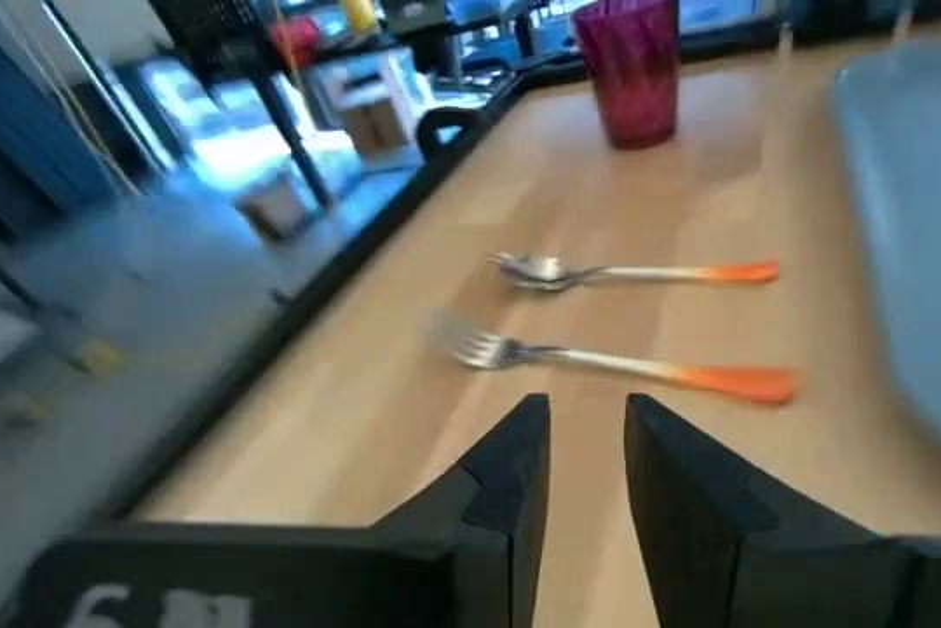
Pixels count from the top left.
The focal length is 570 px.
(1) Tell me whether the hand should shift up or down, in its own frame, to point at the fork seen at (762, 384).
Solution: down
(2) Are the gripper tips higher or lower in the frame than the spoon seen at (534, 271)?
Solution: lower
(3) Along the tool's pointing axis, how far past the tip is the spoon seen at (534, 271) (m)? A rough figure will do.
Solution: 0.25 m
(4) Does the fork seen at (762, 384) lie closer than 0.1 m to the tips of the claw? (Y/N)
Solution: N
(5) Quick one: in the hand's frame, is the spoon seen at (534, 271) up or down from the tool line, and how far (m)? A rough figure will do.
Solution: down: 0.04 m
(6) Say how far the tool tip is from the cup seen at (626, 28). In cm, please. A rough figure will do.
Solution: 40 cm
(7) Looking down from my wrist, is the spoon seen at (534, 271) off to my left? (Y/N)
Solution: Y
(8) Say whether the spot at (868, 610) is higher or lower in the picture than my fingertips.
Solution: lower
